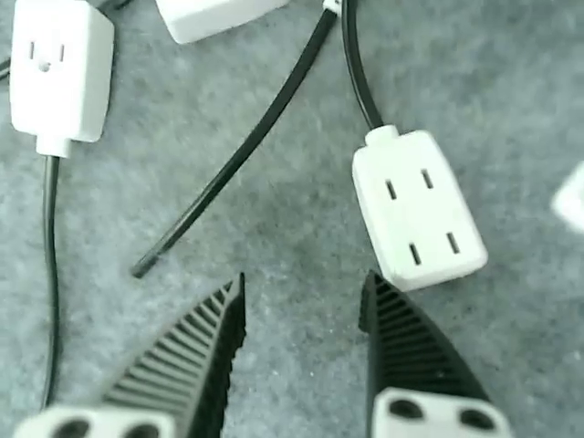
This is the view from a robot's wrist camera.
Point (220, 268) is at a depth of 0.14 metres.
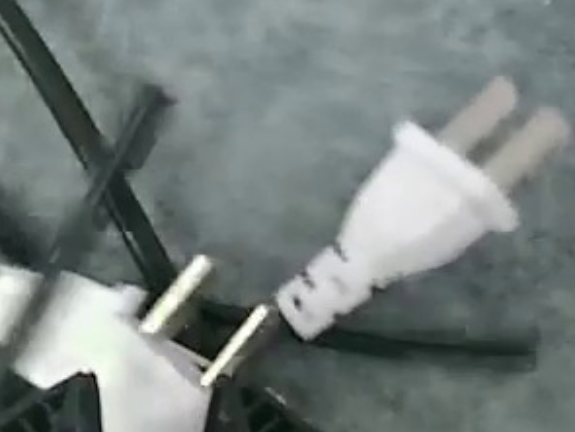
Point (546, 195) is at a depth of 0.16 metres.
